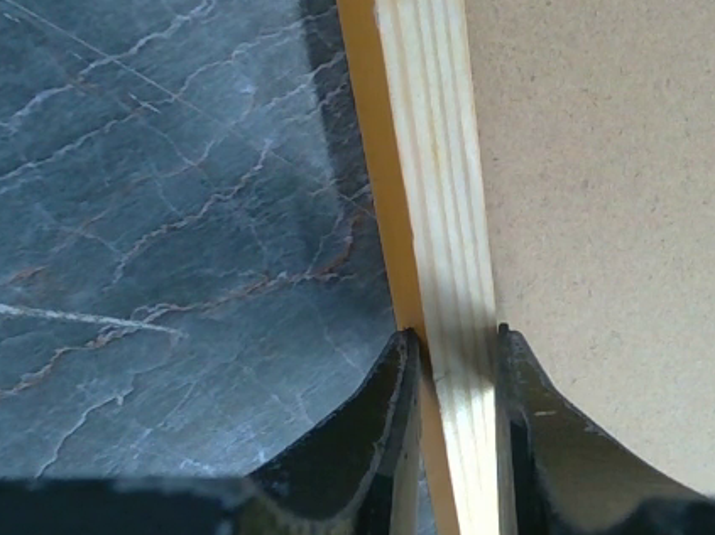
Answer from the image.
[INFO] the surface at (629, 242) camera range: 162 mm.
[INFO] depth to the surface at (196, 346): 143 mm.
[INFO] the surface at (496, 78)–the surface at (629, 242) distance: 56 mm.
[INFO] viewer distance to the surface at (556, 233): 153 mm.
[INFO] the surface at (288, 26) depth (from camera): 122 mm.
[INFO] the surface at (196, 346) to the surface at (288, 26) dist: 61 mm.
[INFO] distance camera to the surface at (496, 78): 132 mm.
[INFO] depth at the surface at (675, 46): 143 mm.
